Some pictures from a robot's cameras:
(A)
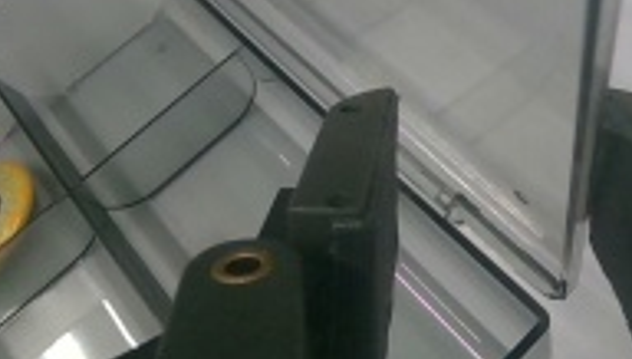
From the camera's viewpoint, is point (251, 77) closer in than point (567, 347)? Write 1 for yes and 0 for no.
0

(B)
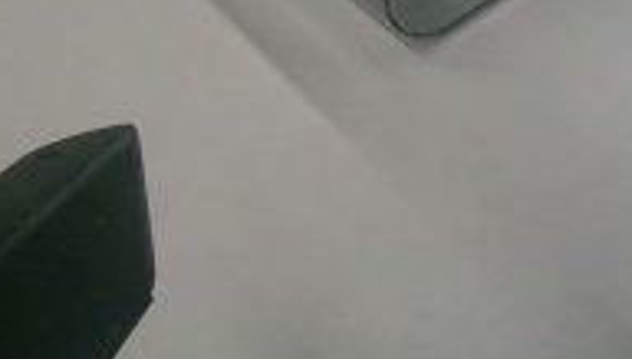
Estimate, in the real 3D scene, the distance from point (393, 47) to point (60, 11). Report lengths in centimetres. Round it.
10

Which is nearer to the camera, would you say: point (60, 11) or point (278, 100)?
point (278, 100)

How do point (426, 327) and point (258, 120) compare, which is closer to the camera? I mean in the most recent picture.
point (426, 327)

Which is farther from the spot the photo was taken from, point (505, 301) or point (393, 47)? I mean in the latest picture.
point (393, 47)

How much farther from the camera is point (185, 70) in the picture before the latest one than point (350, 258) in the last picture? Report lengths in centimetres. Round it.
10

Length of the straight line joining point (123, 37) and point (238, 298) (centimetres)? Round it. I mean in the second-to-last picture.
21

